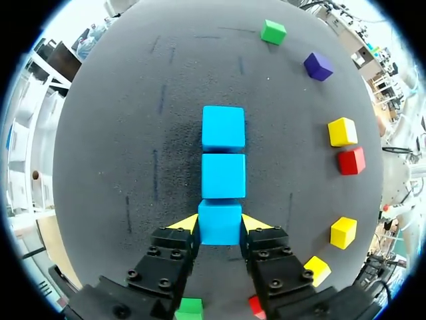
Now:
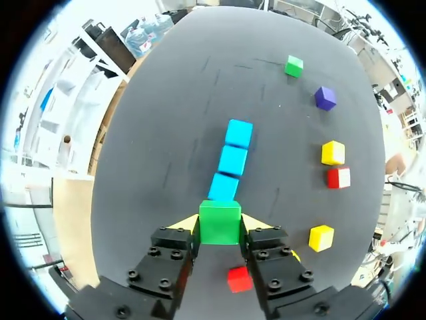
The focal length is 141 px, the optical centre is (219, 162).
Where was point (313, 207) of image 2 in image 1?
[330, 201]
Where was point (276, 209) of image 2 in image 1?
[293, 220]
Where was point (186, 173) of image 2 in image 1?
[156, 204]
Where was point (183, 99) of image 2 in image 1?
[129, 94]
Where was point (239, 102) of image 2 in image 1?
[212, 80]
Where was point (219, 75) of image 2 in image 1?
[177, 52]
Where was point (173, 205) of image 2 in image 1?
hidden
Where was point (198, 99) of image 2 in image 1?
[149, 89]
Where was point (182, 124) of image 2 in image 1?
[133, 130]
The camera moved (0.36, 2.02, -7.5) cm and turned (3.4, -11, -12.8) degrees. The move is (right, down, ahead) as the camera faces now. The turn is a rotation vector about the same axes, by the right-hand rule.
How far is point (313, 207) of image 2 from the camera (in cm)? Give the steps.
In image 1: (330, 201)
Lens distortion: too large to triangulate
Depth ≈ 17.6 cm
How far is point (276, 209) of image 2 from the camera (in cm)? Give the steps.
In image 1: (293, 220)
Lens distortion: too large to triangulate
Depth ≈ 18.2 cm
